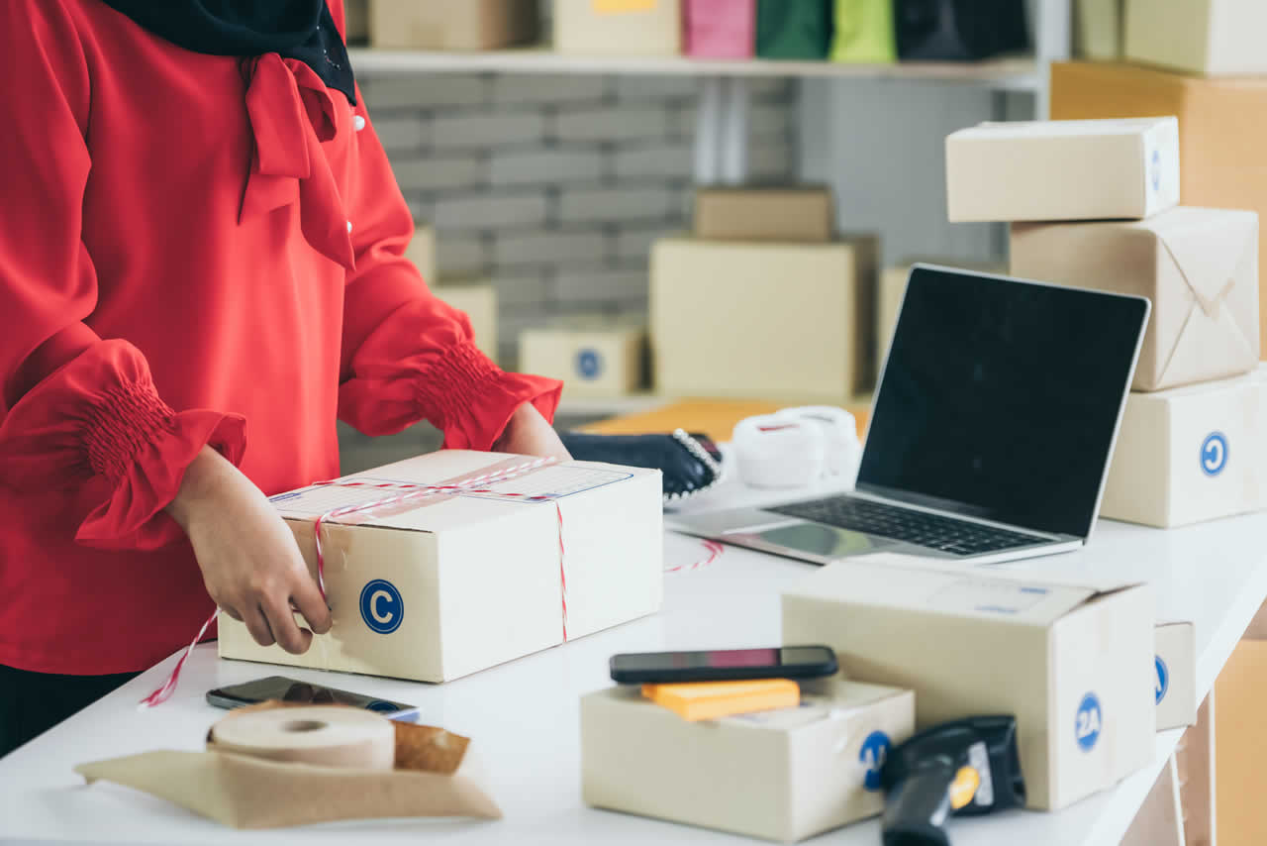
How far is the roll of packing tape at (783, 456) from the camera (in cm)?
313.4
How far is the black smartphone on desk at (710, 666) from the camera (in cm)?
223.8
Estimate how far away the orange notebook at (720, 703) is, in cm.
221.0
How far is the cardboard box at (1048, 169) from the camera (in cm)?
298.7
